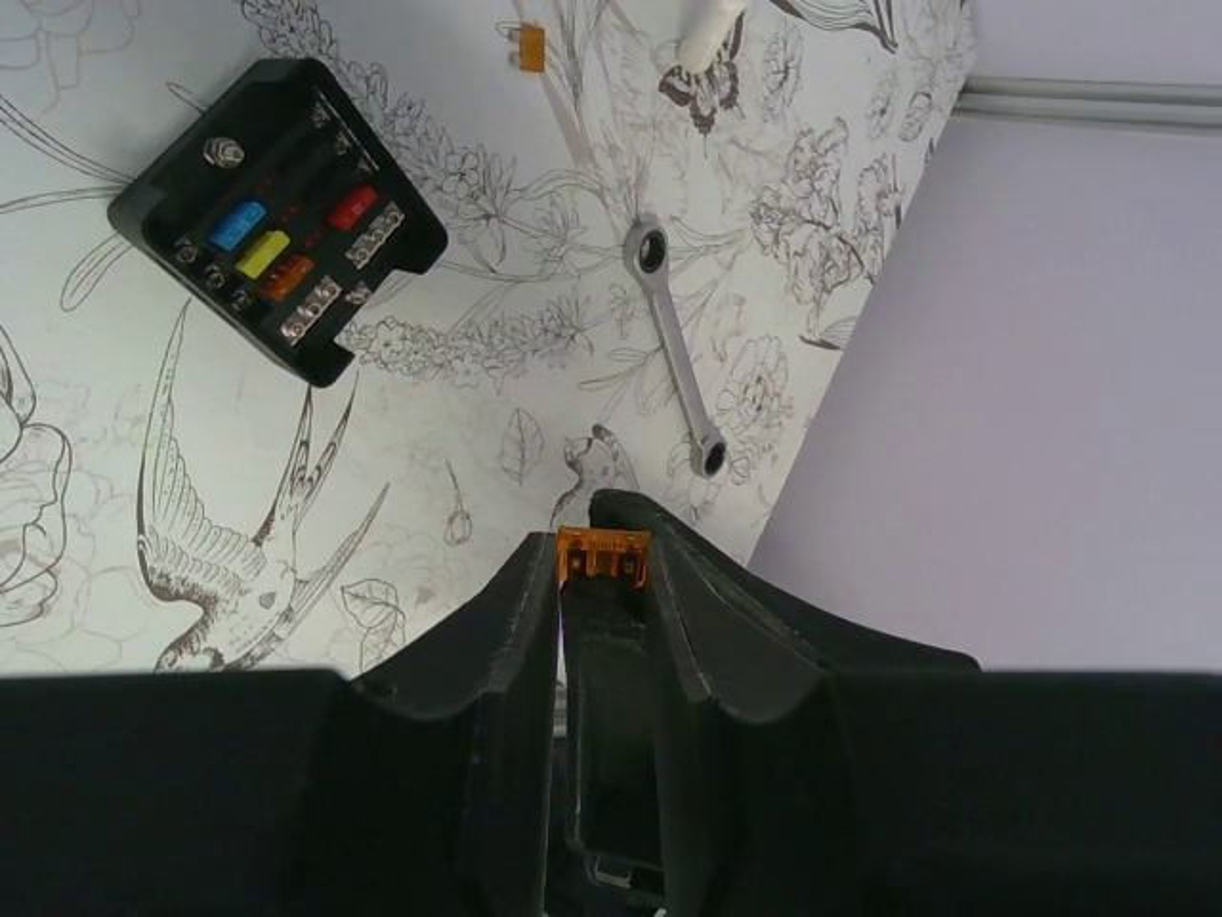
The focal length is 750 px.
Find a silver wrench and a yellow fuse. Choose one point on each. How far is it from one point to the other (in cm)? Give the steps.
Silver wrench: at (646, 253), depth ≈ 46.4 cm
Yellow fuse: at (273, 243), depth ≈ 26.1 cm
Difference across the image ≈ 14.9 cm
Depth difference = 46.4 - 26.1 = 20.3 cm
Total distance = √(difference across the image² + depth difference²) = √(14.9² + 20.3²) = 25.2 cm
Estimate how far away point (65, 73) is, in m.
0.229
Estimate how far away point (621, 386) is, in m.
0.495
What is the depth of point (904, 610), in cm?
72.6
